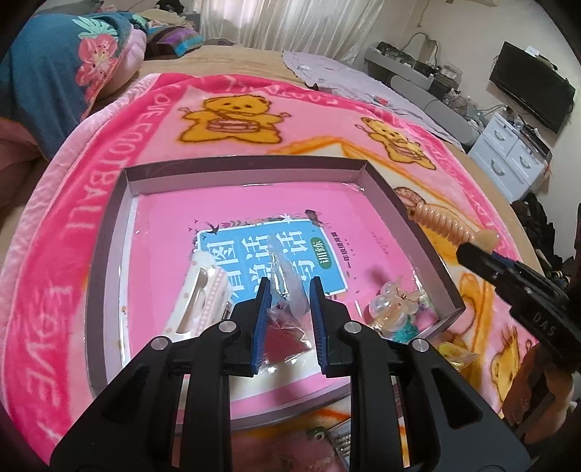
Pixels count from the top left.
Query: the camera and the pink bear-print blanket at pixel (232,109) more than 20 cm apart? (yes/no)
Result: Yes.
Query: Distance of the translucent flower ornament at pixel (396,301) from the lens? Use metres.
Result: 0.164 m.
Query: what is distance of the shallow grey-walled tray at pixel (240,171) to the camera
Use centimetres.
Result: 23.7 cm.
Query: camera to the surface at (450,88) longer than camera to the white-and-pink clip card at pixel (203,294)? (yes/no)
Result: Yes.
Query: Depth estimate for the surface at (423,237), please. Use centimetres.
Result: 21.5 cm.
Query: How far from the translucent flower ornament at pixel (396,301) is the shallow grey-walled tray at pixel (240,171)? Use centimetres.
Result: 20.3 cm.
